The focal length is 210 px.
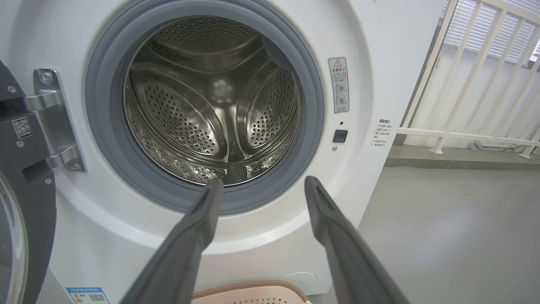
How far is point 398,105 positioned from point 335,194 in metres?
0.183

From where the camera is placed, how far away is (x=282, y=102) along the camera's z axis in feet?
2.173

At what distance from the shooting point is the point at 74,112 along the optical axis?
0.261 m

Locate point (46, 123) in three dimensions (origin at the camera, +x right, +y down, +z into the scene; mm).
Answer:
(-276, -51, 237)

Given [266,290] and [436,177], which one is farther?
[436,177]

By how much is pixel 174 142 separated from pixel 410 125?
1.738 meters

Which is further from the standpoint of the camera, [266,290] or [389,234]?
[389,234]

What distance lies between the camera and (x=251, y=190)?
0.391 m

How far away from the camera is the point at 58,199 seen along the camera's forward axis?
292mm

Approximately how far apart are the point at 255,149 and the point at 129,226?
0.450 metres

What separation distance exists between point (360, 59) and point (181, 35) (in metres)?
0.485

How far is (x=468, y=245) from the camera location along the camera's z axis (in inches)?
32.45

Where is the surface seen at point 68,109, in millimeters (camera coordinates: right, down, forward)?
(-266, -71, 255)

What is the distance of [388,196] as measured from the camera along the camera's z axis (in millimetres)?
1093

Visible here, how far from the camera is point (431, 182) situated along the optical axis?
1.311 m

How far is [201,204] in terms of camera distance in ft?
0.287

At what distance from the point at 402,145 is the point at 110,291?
6.386 ft

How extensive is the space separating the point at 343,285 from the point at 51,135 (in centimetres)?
36.1

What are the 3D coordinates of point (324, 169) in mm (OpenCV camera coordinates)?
(96, 10, 377)

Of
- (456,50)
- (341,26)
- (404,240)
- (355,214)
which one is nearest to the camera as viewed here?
(341,26)

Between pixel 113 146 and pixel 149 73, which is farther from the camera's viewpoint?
pixel 149 73

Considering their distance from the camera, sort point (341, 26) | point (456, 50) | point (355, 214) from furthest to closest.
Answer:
1. point (456, 50)
2. point (355, 214)
3. point (341, 26)

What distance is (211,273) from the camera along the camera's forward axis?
1.390ft
